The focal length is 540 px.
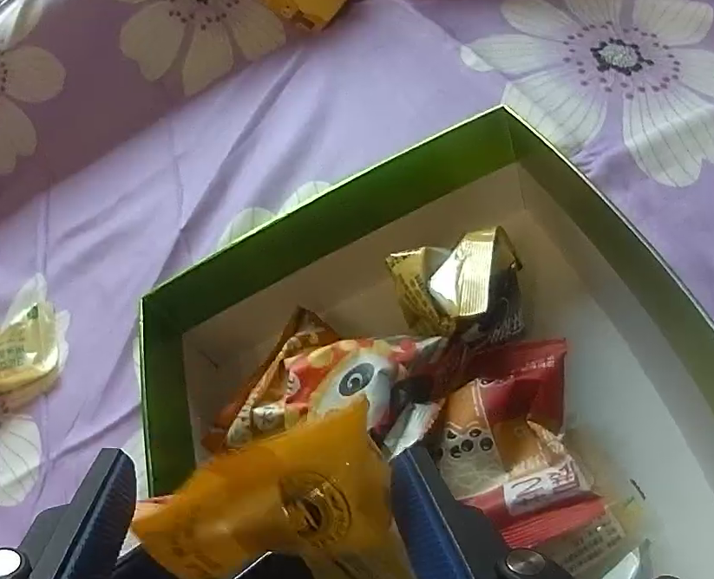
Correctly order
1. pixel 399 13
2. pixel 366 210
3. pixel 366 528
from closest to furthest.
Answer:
pixel 366 528, pixel 366 210, pixel 399 13

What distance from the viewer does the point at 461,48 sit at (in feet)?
1.248

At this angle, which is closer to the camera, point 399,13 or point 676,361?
point 676,361

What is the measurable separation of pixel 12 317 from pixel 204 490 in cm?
39.9

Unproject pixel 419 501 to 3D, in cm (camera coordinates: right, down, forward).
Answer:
(1.3, 4.0, 9.7)

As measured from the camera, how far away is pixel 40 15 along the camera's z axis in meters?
0.477

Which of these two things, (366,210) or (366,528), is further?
(366,210)

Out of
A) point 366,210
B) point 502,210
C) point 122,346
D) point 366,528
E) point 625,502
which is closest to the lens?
point 366,528

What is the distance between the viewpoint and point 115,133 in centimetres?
52.8

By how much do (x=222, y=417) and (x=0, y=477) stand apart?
225 millimetres

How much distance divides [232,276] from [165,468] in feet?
0.326

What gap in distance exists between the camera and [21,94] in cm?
50.8

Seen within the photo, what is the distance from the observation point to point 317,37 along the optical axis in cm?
47.7

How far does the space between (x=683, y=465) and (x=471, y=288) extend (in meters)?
0.116

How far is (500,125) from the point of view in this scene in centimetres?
23.8

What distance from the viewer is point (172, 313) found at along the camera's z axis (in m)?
0.254

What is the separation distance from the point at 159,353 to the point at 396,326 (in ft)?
0.380

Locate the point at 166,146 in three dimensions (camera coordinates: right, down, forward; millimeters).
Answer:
(-175, -138, 468)

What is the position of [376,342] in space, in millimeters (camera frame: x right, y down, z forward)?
(8, 21, 209)

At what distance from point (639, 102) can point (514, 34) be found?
128 mm

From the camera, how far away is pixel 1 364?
34.3 centimetres

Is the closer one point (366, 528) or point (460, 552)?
point (460, 552)

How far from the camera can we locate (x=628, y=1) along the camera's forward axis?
37.4 cm
